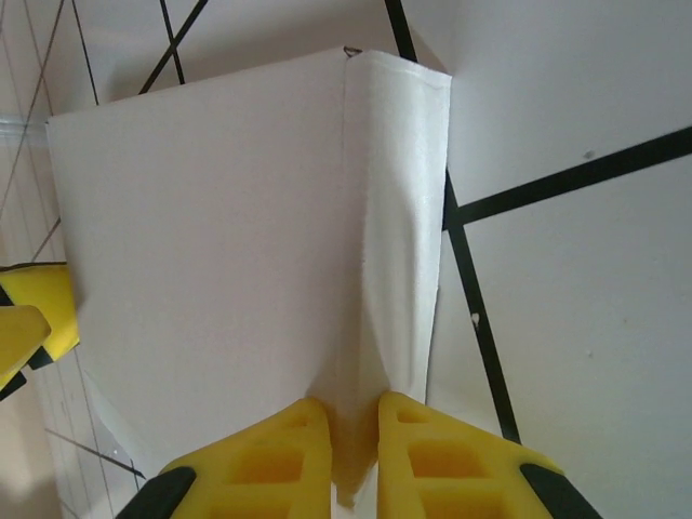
Query: If you measured straight from the point at (x=399, y=270) to the point at (x=305, y=66) with a ruler, what would you get?
Result: 4.4 centimeters
Query: camera distance: the point at (x=104, y=167) less than the point at (x=305, y=66)? Return a boolean.
Result: false
Query: Along the viewing direction, how far away is the point at (x=508, y=462)?
Result: 6.3 centimeters
Query: Depth estimate for the point at (x=399, y=270), please.
Result: 8.4 centimeters
Query: Checking: how far is the point at (x=31, y=44) from my camera right now?
Result: 32.3 centimeters
Query: distance camera the point at (x=599, y=142)
Result: 7.0 centimeters
Query: Let me know the depth of the point at (x=367, y=375).
Result: 8.5 centimeters
